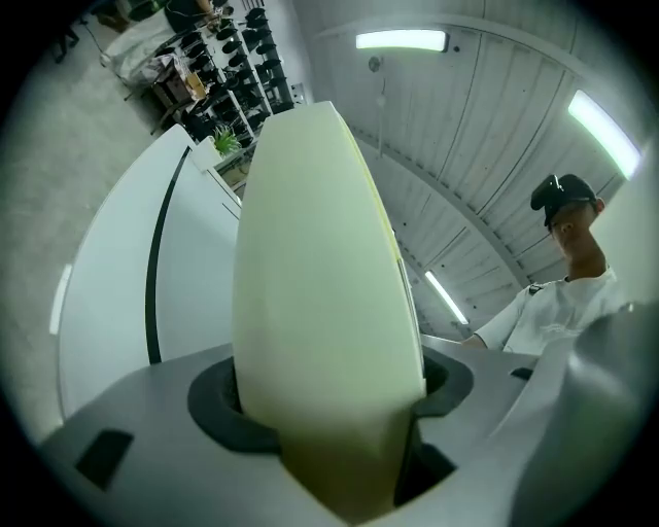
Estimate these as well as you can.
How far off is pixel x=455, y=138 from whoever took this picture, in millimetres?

1226 millimetres

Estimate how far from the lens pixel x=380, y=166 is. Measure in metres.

2.774 metres

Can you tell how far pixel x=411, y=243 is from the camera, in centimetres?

332.2 centimetres

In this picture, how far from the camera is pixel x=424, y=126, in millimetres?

1454 millimetres

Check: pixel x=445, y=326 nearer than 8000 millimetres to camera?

yes

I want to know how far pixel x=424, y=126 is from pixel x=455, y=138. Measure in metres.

0.458 metres

